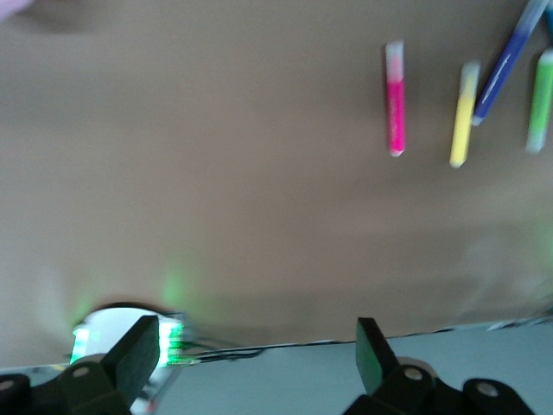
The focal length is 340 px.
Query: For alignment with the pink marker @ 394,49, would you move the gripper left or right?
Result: Right.
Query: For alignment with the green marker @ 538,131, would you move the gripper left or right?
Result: Right.
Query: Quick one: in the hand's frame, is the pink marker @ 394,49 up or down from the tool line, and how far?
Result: 19.9 centimeters up.
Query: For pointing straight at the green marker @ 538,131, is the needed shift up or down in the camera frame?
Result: Up.
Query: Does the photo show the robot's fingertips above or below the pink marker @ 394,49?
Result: Below.
